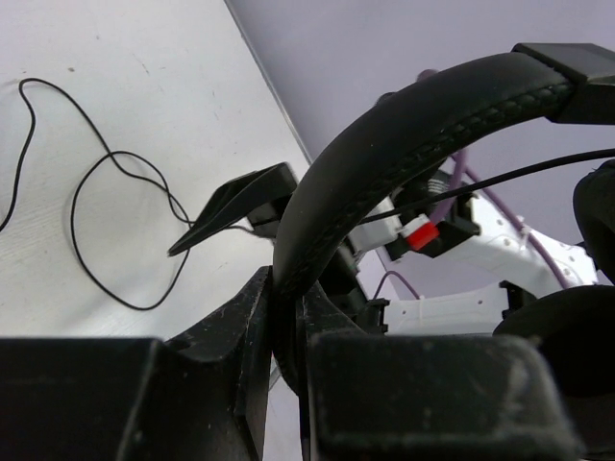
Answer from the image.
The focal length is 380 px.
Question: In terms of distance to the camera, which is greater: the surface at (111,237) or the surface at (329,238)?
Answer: surface at (111,237)

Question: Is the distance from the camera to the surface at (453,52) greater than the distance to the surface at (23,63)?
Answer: yes

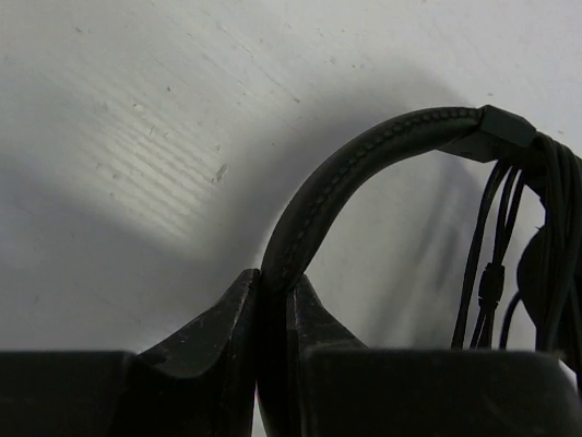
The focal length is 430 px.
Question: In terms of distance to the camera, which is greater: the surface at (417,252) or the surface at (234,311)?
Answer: surface at (417,252)

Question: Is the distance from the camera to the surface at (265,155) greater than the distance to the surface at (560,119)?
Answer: no

